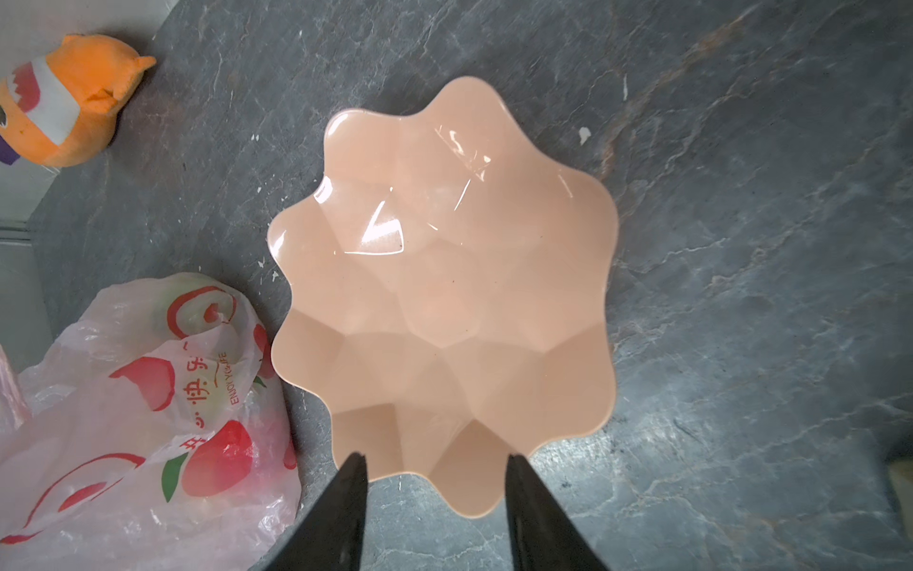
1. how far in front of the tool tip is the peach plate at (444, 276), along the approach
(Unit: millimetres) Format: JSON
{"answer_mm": 173}
